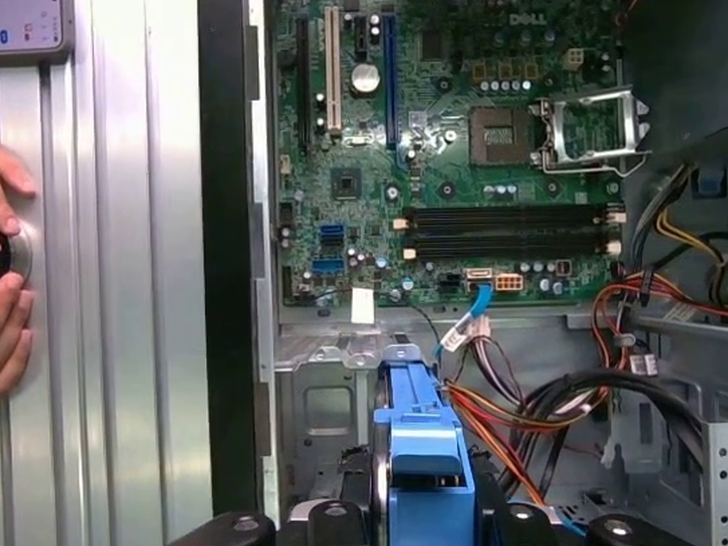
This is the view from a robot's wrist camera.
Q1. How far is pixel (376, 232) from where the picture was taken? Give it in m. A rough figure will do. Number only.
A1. 0.37

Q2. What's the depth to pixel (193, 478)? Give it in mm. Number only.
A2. 393

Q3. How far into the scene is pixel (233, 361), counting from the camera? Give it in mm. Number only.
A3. 220

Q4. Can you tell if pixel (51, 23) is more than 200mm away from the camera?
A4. Yes.

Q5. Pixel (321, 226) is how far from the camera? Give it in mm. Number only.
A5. 373

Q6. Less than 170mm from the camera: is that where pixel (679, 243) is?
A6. No.

